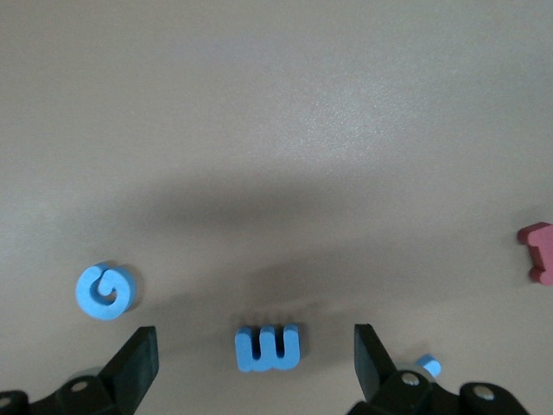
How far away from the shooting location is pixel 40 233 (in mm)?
189

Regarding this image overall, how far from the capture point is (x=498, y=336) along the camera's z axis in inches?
7.56

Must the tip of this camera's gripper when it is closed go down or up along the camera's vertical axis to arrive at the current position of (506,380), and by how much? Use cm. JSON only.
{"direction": "down", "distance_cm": 4.2}

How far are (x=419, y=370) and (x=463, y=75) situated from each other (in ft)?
0.53

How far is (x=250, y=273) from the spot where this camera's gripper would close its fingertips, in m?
0.04

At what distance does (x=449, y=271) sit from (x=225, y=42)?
174mm

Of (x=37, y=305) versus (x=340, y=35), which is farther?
(x=37, y=305)

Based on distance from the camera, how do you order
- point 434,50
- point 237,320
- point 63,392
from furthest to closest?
point 237,320 > point 434,50 > point 63,392

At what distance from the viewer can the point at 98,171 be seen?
183 millimetres

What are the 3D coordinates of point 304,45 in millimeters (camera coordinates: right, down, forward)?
(13, -84, 171)

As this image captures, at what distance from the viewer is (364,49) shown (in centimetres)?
17.0

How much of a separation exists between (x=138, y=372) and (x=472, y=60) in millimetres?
212

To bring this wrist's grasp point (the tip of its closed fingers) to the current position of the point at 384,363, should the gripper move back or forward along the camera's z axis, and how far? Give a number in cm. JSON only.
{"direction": "back", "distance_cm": 4.9}

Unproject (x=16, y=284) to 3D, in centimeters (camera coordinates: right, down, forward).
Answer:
(-15.3, 4.5, 19.4)

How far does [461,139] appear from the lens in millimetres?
176

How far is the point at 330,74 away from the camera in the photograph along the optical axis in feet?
0.57

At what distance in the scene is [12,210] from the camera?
18.7 cm

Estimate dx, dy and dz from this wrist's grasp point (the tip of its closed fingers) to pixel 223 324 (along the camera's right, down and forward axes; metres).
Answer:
(-0.021, 0.008, 0.032)

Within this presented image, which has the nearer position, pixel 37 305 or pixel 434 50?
pixel 434 50

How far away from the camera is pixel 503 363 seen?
0.19 meters

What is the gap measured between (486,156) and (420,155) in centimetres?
3.5

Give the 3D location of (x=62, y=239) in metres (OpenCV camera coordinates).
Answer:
(-0.123, 0.018, 0.189)

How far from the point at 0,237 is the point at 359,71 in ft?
0.72

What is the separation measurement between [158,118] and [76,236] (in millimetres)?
82

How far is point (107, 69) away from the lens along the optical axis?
17.4 cm

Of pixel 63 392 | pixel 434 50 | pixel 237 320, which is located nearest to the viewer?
pixel 63 392
